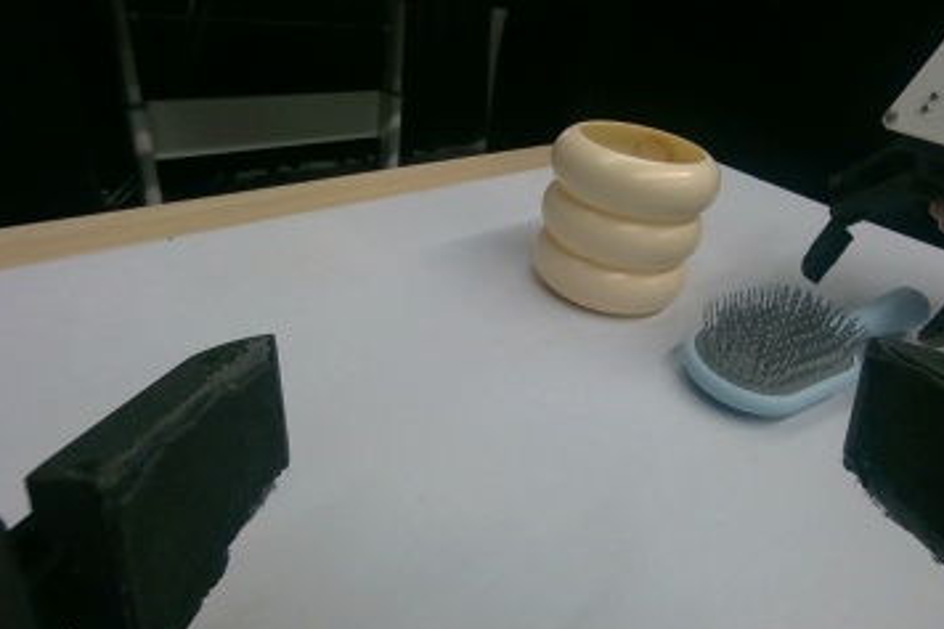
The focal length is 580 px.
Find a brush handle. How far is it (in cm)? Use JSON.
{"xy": [894, 311], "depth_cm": 37.0}
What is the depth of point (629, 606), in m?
0.206
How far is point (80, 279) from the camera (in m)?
0.309
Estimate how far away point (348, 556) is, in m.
0.205
